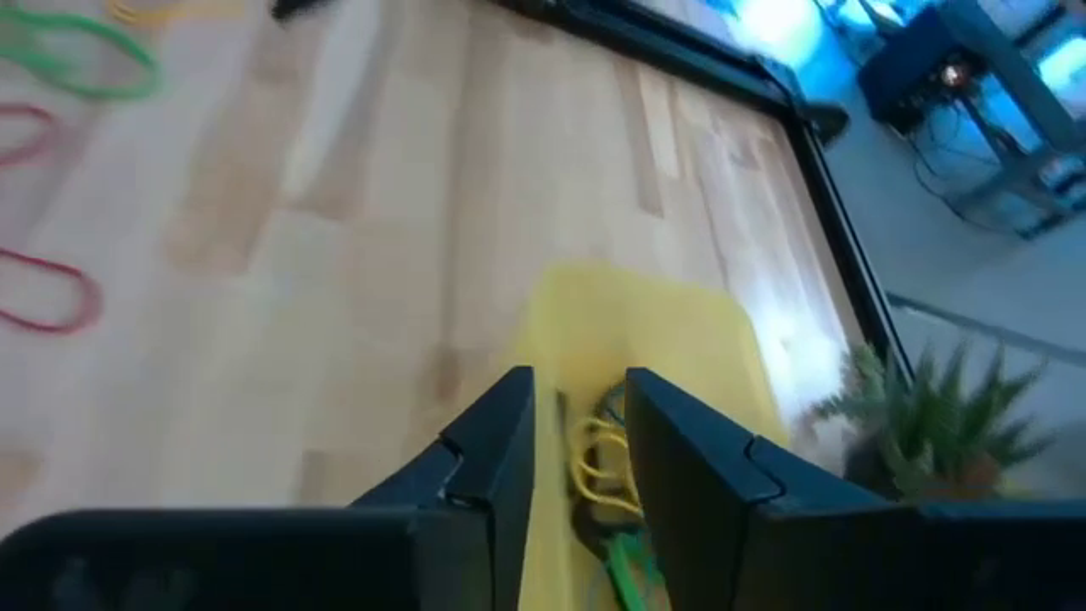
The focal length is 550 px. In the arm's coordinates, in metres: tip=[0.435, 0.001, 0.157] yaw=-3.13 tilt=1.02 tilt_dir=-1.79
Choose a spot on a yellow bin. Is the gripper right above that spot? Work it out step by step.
Yellow bin: pixel (613, 319)
Going straight down, the gripper lands at: (429, 557)
Gap right in the image ≈ 0.083 m
Gap up in the image ≈ 0.123 m
Image right, in the arm's axes = (cos(yaw), sin(yaw)) = (cos(-3.13), sin(-3.13)) = (-1.000, -0.012)
Image up, in the arm's axes = (-sin(yaw), cos(yaw)) = (0.012, -1.000)
Move = gap right * image right + gap up * image up = 0.083 * (-1.000, -0.012) + 0.123 * (0.012, -1.000) = (-0.082, -0.124) m
New position = tip + move = (0.435, 0.001) + (-0.082, -0.124) = (0.353, -0.123) m
Distance to move = sqrt((-0.082)^2 + (-0.124)^2) = 0.149 m
Lined up (within 0.02 m)? 0.149 >= 0.02, so no
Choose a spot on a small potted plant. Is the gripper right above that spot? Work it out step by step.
Small potted plant: pixel (937, 448)
Going straight down, the gripper lands at: (429, 557)
Gap right in the image ≈ 0.237 m
Gap up in the image ≈ 0.051 m
Image right, in the arm's axes = (cos(yaw), sin(yaw)) = (cos(-3.13), sin(-3.13)) = (-1.000, -0.012)
Image up, in the arm's axes = (-sin(yaw), cos(yaw)) = (0.012, -1.000)
Move = gap right * image right + gap up * image up = 0.237 * (-1.000, -0.012) + 0.051 * (0.012, -1.000) = (-0.236, -0.054) m
New position = tip + move = (0.435, 0.001) + (-0.236, -0.054) = (0.199, -0.053) m
Distance to move = sqrt((-0.236)^2 + (-0.054)^2) = 0.242 m
Lined up (within 0.02 m)? 0.242 >= 0.02, so no
